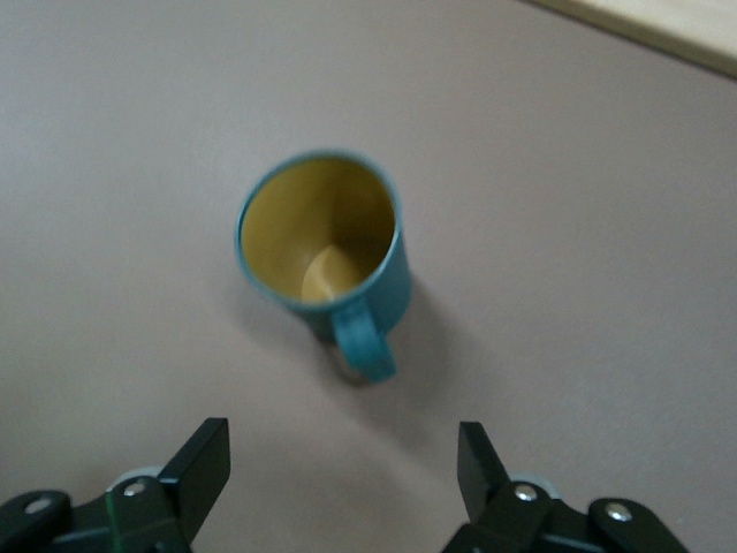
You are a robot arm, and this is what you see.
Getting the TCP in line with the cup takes 1.0 in left and 3.3 in up.
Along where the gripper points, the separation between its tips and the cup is 5.1 in.
